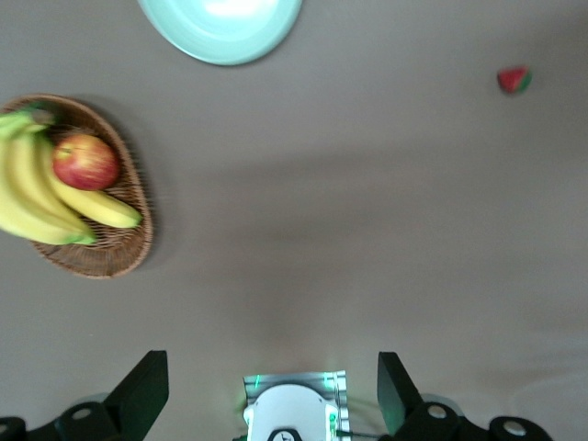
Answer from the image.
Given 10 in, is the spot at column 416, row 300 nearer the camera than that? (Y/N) N
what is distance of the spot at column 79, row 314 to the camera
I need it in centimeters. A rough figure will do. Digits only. 64
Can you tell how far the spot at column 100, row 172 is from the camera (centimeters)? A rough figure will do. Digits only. 47
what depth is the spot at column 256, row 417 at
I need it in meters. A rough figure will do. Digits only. 0.66
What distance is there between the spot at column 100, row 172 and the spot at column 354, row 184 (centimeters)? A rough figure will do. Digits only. 35
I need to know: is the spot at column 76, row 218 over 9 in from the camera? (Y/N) Y
